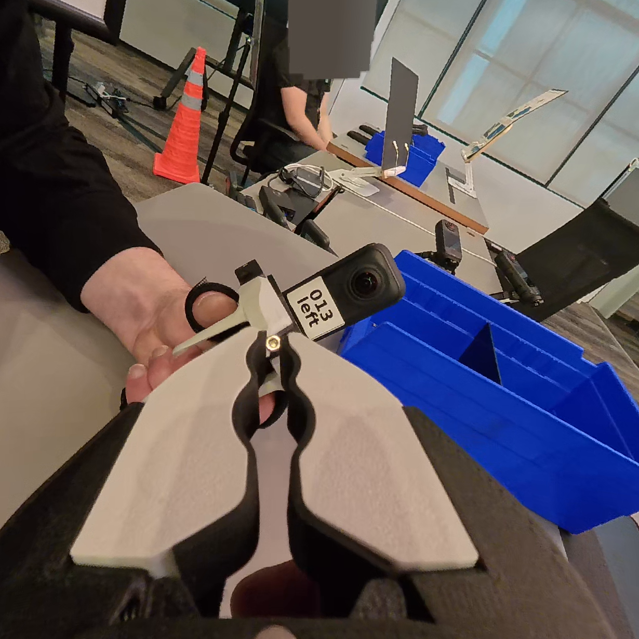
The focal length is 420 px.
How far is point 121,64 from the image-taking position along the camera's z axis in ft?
14.124

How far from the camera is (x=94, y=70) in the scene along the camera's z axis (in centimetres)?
375.3

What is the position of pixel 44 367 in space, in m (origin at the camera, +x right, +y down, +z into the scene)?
(-0.200, 0.035, 0.280)

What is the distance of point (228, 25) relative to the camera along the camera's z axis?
176.50 inches

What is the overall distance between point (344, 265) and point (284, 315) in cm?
12.5

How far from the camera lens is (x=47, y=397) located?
26.2 centimetres

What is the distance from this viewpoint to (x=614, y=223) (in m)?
1.231

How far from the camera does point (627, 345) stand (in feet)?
14.554

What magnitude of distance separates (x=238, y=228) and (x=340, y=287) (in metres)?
0.363

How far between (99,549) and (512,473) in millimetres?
410

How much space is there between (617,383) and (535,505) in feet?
0.612

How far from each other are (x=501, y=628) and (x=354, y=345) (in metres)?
0.317

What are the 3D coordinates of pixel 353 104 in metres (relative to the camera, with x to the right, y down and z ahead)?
(0.299, -2.198, 4.684)

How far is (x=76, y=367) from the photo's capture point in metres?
0.294

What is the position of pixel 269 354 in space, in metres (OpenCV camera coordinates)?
(-0.018, 0.012, 0.138)

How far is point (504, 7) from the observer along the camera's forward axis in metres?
4.366

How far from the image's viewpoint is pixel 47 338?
30.1 centimetres
